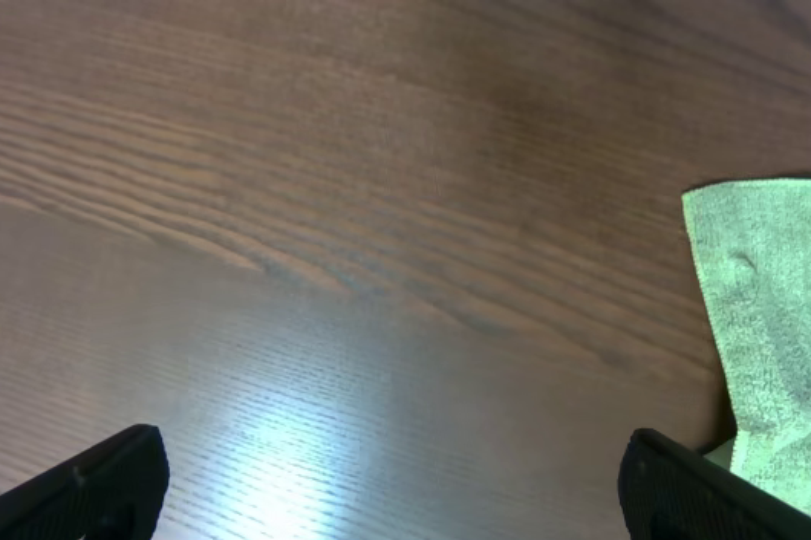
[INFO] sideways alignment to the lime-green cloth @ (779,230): right 0.242 m
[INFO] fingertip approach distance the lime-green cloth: 0.214 m
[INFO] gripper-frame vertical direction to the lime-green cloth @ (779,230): down
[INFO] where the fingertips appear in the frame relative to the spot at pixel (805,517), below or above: above
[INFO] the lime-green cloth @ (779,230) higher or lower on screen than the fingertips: higher
